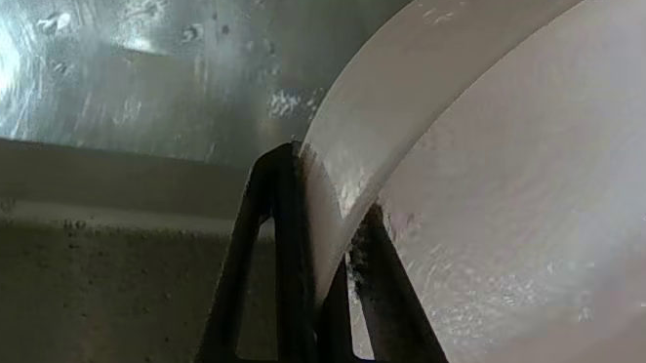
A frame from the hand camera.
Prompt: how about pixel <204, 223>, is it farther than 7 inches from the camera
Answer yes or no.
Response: yes

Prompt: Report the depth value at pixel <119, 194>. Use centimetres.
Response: The depth is 40.3 centimetres.

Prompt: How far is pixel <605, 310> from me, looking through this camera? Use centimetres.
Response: Around 18.8 centimetres.

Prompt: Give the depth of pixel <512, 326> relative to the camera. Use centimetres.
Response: Approximately 18.6 centimetres.

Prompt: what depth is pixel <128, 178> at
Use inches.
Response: Pixel <128, 178> sits about 15.8 inches away.

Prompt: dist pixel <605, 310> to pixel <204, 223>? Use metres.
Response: Looks like 0.293 metres.

